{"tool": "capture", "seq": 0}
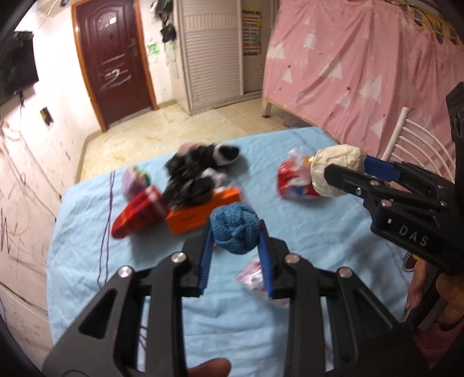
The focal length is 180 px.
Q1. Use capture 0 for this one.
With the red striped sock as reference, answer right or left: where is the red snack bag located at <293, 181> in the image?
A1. right

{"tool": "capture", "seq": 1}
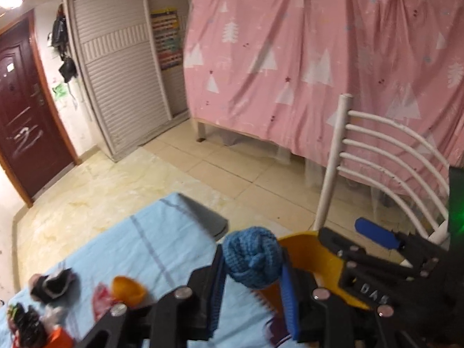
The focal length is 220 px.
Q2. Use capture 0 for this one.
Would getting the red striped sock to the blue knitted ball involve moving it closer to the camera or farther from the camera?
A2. closer

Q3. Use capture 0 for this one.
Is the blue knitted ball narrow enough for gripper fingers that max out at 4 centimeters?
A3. yes

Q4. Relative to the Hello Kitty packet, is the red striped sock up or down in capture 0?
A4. up

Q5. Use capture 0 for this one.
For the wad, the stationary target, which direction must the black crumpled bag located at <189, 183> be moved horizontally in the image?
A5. right

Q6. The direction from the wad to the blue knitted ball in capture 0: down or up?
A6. down

